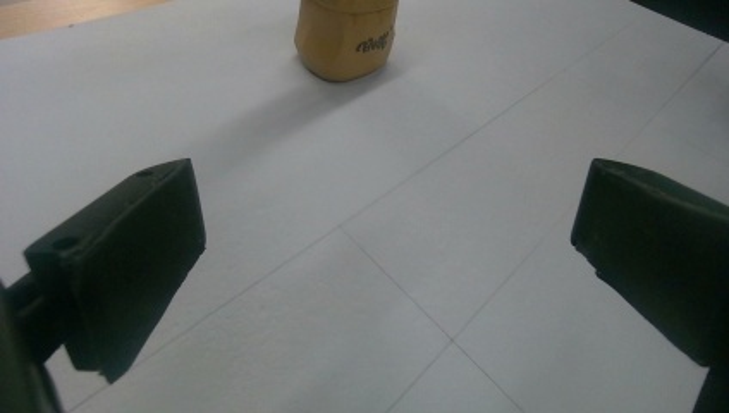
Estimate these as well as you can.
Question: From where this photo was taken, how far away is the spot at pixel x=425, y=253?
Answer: 23 centimetres

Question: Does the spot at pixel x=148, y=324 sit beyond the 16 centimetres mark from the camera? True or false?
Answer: False

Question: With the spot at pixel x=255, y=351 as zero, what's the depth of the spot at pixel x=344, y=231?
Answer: 5 centimetres

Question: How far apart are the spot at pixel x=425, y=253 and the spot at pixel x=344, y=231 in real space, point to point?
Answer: 5 centimetres

